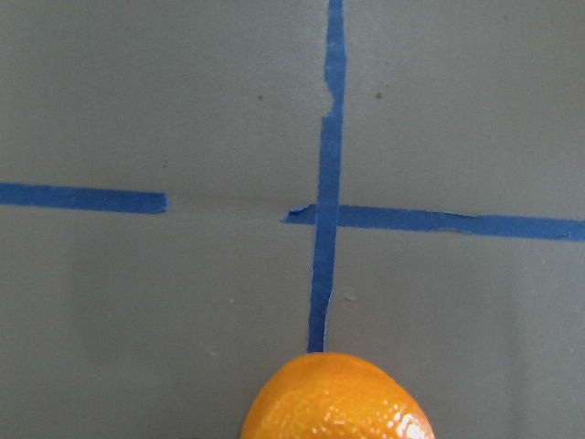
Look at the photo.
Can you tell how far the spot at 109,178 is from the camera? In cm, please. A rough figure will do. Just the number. 19
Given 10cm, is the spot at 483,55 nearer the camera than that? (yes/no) no
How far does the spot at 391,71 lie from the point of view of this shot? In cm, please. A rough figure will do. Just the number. 20
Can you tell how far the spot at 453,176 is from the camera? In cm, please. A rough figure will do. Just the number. 20
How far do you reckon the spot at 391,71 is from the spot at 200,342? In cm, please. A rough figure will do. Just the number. 15
